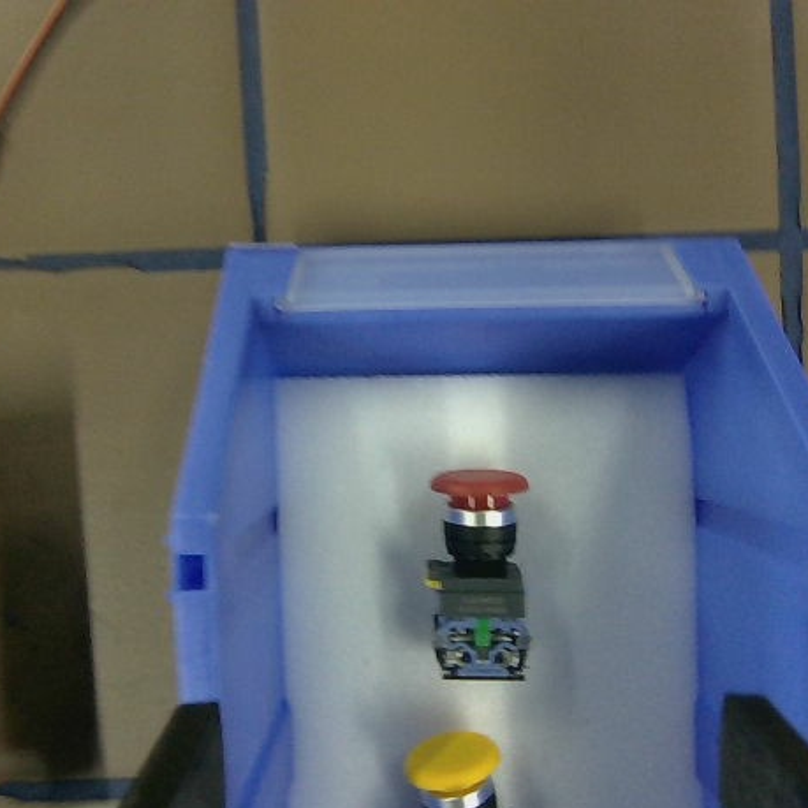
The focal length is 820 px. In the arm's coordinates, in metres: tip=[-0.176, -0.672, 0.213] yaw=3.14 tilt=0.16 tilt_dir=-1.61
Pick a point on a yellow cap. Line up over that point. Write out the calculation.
Yellow cap: pixel (451, 764)
Spot straight below the gripper: (438, 594)
Error right in the image ≈ 0.004 m
Error up in the image ≈ -0.067 m
Image right, in the arm's axes = (cos(yaw), sin(yaw)) = (cos(3.14), sin(3.14)) = (-1.000, 0.002)
Image up, in the arm's axes = (-sin(yaw), cos(yaw)) = (-0.002, -1.000)
Move = error right × image right + error up × image up = 0.004 × (-1.000, 0.002) + (-0.067) × (-0.002, -1.000) = (-0.004, 0.067) m
Target = tip + move = (-0.176, -0.672) + (-0.004, 0.067) = (-0.180, -0.605) m
Length of the move = √((-0.004)² + 0.067²) = 0.067 m
Already lined up (within 0.02 m)? 0.067 ≥ 0.02, so no
